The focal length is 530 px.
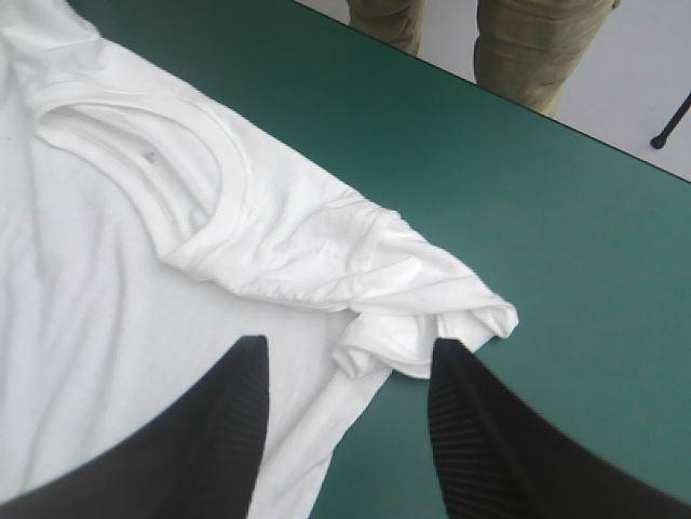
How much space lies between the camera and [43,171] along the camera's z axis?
41.5 centimetres

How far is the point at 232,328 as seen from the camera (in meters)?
0.38

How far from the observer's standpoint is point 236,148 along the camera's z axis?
0.42 meters

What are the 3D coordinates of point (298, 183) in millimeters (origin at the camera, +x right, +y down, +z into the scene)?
(-36, -40, 413)

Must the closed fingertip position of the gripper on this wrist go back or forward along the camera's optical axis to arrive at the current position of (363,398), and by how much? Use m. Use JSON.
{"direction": "forward", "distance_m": 0.239}

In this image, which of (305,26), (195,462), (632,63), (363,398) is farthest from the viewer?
(632,63)

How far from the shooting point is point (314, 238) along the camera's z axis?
394 millimetres

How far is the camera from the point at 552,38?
0.68m

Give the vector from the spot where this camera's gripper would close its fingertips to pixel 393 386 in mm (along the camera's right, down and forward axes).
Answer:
(32, 73, 246)

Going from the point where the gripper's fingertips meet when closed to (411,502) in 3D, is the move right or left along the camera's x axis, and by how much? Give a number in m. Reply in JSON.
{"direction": "right", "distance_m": 0.042}

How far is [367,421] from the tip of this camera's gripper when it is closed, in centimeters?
25.5

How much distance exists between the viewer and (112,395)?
0.36 meters

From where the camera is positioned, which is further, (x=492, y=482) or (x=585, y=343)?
(x=585, y=343)

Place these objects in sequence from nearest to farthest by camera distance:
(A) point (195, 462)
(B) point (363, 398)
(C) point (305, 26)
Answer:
(A) point (195, 462), (B) point (363, 398), (C) point (305, 26)

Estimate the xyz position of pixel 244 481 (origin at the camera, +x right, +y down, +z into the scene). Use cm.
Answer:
(-1.8, 4.6, 9.9)

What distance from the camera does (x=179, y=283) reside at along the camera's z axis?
1.272 feet

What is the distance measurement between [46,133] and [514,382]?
40.1 centimetres

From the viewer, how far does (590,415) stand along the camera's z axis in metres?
0.37

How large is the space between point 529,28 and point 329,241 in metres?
0.46

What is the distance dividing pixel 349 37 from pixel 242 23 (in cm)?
9.6

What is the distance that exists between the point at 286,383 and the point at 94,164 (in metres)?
0.23

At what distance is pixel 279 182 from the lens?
412 millimetres

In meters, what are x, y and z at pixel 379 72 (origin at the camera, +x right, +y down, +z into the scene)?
(0.030, -0.140, 0.464)

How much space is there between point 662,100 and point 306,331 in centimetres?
133.4

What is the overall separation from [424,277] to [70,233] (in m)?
0.26

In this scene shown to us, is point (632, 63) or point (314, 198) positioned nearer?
point (314, 198)

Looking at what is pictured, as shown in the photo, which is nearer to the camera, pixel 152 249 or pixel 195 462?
pixel 195 462
